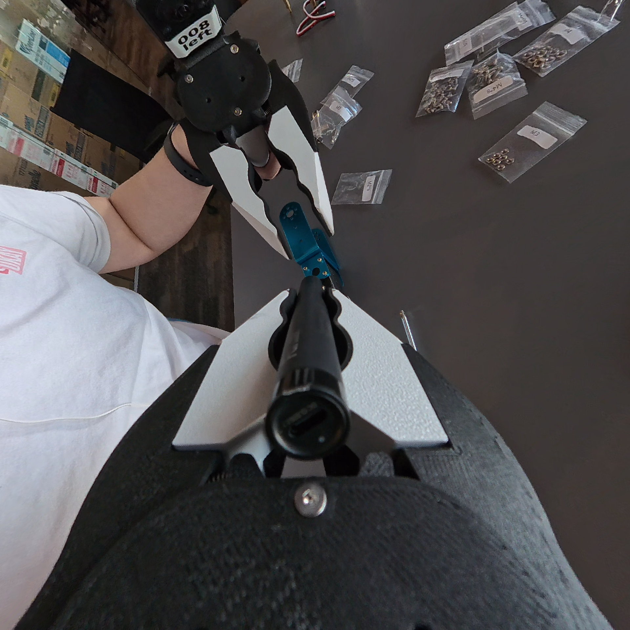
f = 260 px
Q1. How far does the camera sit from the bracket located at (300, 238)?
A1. 24.8 centimetres

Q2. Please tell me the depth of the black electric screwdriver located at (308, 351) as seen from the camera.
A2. 6.7 centimetres

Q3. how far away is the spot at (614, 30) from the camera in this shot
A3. 21.8 centimetres

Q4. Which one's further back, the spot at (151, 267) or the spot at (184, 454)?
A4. the spot at (151, 267)

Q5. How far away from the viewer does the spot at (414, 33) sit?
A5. 31.0 centimetres

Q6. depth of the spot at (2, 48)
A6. 201.2 centimetres

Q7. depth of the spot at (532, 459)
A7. 18.2 centimetres

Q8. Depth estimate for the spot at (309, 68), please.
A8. 38.2 centimetres

